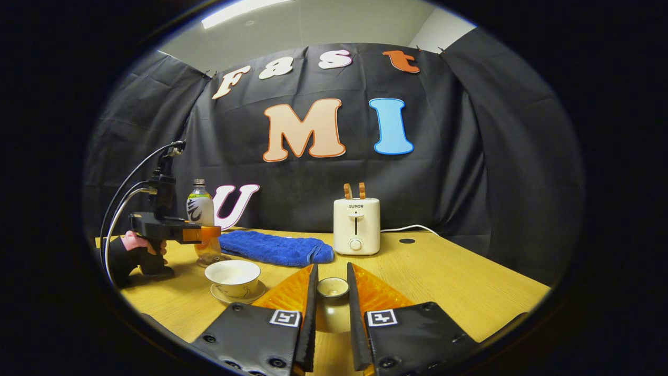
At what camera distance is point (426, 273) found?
0.271 meters

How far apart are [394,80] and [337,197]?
726 mm

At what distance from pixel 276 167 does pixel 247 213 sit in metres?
0.326

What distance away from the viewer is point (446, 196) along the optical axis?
1.963 ft

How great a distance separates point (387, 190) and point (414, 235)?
0.766ft

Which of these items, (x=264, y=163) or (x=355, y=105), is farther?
(x=264, y=163)

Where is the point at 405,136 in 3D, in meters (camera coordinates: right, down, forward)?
(0.298, -0.245, 0.634)

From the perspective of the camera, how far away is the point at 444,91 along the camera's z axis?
0.578 metres

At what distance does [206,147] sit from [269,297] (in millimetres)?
1171

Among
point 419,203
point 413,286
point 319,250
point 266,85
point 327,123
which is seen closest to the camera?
point 413,286

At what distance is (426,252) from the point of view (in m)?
0.391

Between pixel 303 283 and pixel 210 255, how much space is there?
335 millimetres

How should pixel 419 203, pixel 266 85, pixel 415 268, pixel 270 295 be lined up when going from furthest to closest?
pixel 266 85 > pixel 419 203 > pixel 415 268 > pixel 270 295

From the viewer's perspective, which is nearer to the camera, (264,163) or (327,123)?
(327,123)

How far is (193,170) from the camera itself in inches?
32.66

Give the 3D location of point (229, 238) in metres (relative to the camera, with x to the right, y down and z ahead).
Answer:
(-0.335, 0.179, 0.446)

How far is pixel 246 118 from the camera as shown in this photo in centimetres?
78.3

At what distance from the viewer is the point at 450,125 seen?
58.0 cm

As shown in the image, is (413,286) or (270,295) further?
(413,286)

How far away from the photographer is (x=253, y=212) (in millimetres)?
803

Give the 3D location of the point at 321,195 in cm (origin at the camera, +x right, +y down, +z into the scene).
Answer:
(-5.7, 3.7, 74.0)

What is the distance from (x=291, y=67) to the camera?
0.747m

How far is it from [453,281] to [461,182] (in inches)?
20.80
